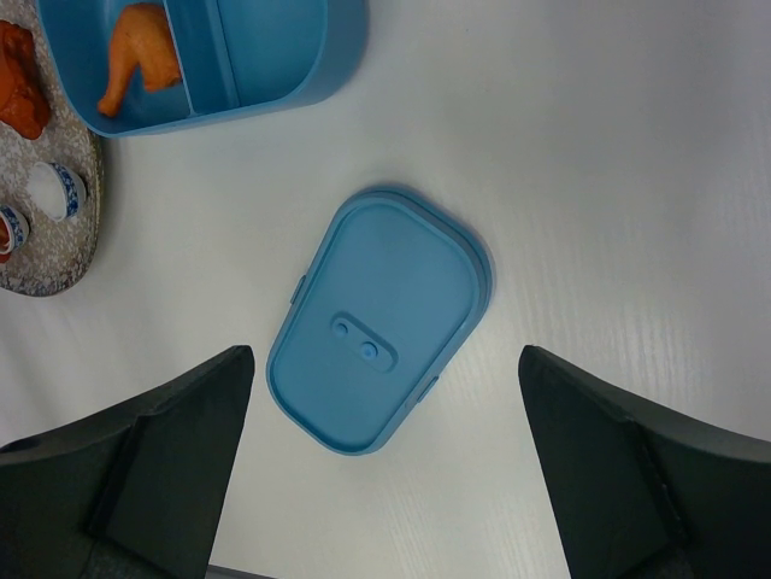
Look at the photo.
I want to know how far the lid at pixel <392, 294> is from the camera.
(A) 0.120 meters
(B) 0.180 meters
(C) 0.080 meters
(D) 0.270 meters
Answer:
(D)
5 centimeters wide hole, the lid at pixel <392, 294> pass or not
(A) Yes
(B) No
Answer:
(B)
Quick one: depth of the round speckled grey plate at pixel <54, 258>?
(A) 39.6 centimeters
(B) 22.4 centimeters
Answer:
(A)
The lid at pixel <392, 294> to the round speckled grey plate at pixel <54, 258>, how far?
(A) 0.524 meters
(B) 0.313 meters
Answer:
(B)
